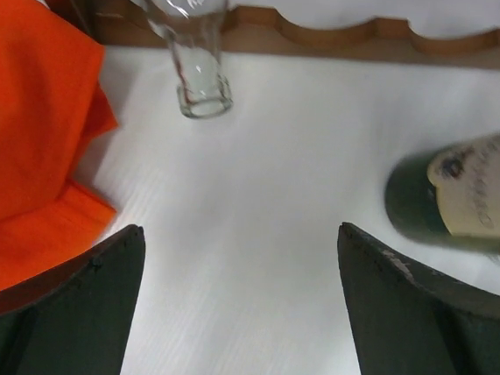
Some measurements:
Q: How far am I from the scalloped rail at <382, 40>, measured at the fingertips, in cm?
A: 19.3 cm
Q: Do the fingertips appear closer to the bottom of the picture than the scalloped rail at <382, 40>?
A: yes
